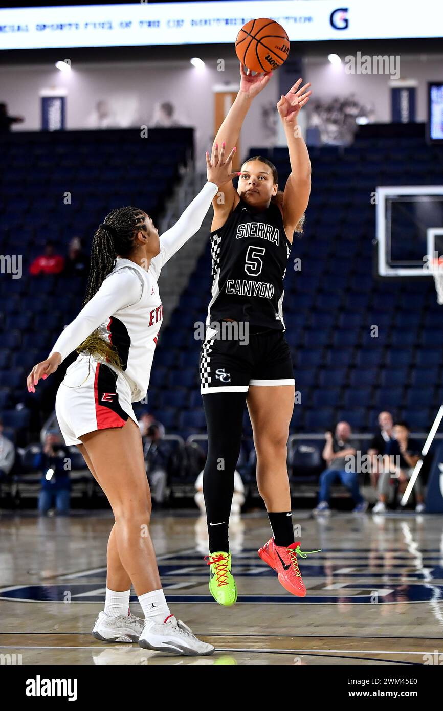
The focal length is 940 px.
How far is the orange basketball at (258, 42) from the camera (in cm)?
442.6
